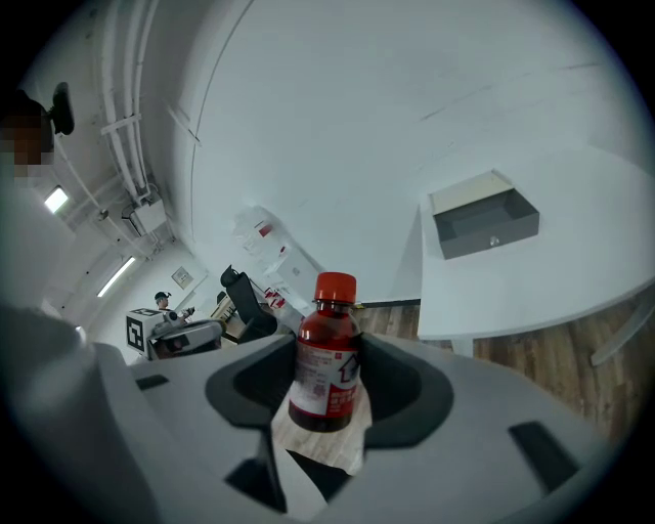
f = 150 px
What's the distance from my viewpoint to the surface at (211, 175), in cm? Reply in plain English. Measured from the camera, the surface at (211, 175) is 103.5 centimetres away.
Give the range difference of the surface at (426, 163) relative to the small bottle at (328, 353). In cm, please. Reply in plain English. The additional distance from the camera to the surface at (426, 163), beyond the small bottle at (328, 353), is 37.4 centimetres.
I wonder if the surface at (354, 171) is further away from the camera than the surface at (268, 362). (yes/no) Yes.
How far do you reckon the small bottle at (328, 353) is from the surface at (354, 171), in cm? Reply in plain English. The small bottle at (328, 353) and the surface at (354, 171) sit about 70.3 centimetres from each other.
